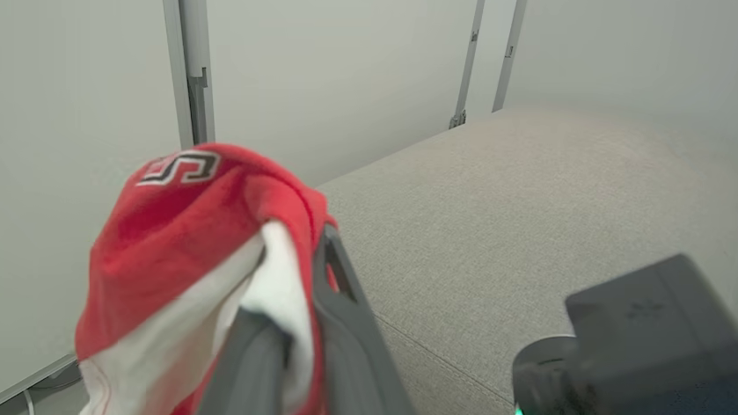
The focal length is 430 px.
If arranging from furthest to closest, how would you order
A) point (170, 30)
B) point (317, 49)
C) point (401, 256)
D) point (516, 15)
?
point (516, 15)
point (317, 49)
point (170, 30)
point (401, 256)

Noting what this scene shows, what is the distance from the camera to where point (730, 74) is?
1089 millimetres

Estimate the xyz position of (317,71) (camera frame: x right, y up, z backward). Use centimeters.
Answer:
(-11.0, 29.6, -92.3)

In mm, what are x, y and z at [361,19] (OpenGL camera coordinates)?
(-16, 429, -978)

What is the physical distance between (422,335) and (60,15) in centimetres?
58.0

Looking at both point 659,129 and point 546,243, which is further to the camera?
point 659,129

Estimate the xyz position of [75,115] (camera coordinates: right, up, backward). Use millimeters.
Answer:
(-407, 129, -545)

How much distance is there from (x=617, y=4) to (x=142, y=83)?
3.952ft

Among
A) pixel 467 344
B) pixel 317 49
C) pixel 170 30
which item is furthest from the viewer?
pixel 317 49

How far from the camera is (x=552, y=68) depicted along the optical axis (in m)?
1.363

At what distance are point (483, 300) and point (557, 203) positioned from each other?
249mm

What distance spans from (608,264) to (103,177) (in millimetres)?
686

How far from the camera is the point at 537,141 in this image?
857mm

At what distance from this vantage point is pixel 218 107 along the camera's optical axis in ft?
2.440

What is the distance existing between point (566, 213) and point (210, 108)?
58.7 cm

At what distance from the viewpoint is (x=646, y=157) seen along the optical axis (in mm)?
838

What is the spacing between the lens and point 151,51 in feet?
1.997

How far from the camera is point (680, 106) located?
118.1 centimetres

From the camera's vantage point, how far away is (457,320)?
0.425 meters

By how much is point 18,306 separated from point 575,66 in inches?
57.24

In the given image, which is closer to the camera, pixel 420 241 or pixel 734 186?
pixel 420 241

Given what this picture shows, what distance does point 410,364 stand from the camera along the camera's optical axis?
41.3 cm
